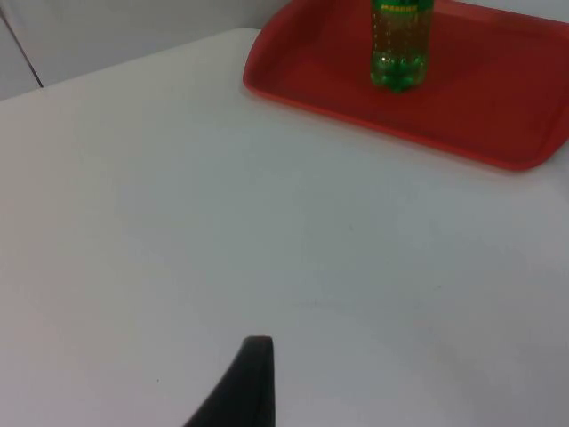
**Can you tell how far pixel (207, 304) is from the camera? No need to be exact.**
The camera is 18 in from pixel (207, 304).

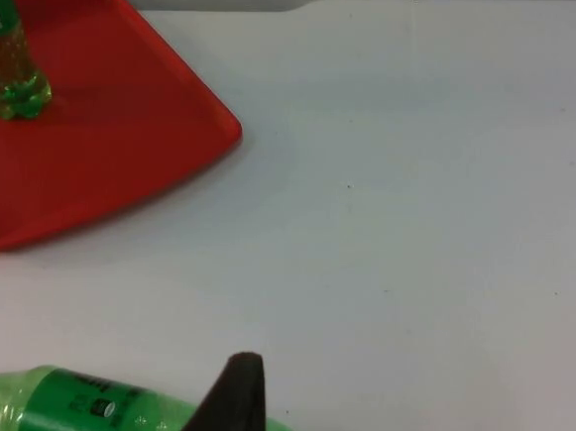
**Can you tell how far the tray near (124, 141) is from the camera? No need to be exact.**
The camera is 23 in from the tray near (124, 141).

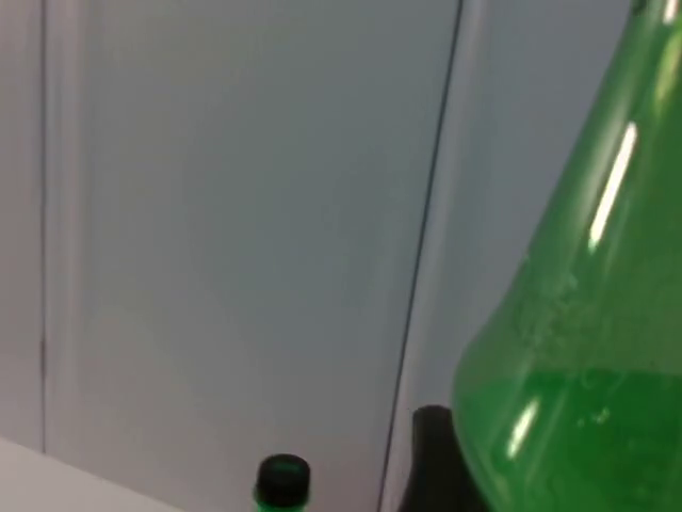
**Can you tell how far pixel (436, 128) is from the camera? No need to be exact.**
The camera is 19 in from pixel (436, 128).

